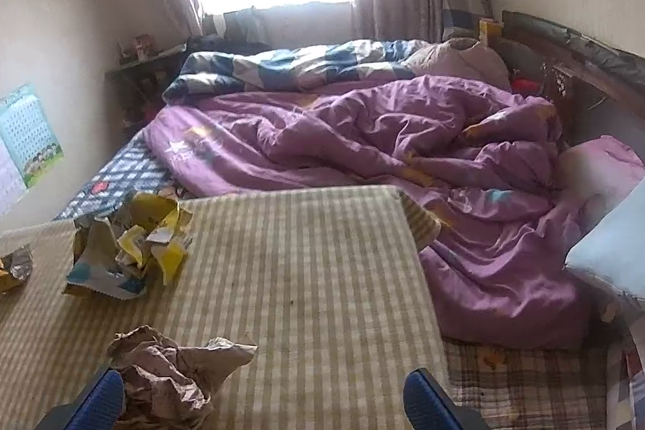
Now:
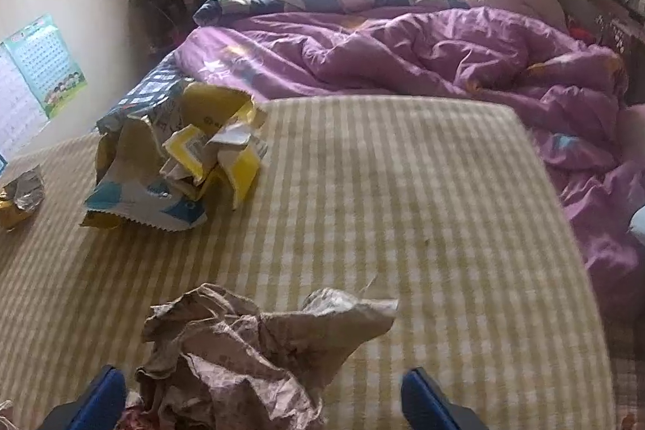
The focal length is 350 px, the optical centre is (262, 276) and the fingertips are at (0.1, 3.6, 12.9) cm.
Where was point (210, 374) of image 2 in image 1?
[149, 376]
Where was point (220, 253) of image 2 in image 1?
[155, 314]
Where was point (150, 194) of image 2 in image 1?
[109, 274]
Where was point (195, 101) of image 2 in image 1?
[140, 206]
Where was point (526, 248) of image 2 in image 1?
[373, 299]
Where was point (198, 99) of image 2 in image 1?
[143, 205]
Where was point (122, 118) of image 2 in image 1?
[91, 218]
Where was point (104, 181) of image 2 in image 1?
[79, 262]
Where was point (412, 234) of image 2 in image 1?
[282, 297]
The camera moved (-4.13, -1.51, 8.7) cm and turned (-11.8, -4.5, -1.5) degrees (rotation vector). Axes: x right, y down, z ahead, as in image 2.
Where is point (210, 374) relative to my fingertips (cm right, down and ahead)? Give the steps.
Match in image 1: (149, 376)
Lens distortion: too large to triangulate
Estimated depth ~ 9.9 cm
Right of the camera = (x - centre x) * depth / focal length = (210 - 262) * 9.9 / 350 = -1.5 cm
Down from the camera = (y - centre y) * depth / focal length = (374 - 276) * 9.9 / 350 = 2.8 cm
Offset = (right, down, depth) - fingertips = (-1.5, 2.8, 9.9) - (0.1, 3.6, 12.9) = (-1.6, -0.8, -3.0) cm
Between the fingers? maybe
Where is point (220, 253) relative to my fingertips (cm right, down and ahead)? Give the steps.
Match in image 1: (155, 314)
Lens distortion: too large to triangulate
Estimated depth ~ 18.4 cm
Right of the camera = (x - centre x) * depth / focal length = (220 - 262) * 18.4 / 350 = -2.2 cm
Down from the camera = (y - centre y) * depth / focal length = (253 - 276) * 18.4 / 350 = -1.2 cm
Offset = (right, down, depth) - fingertips = (-2.2, -1.2, 18.4) - (0.1, 3.6, 12.9) = (-2.3, -4.8, 5.5) cm
Between the fingers? no
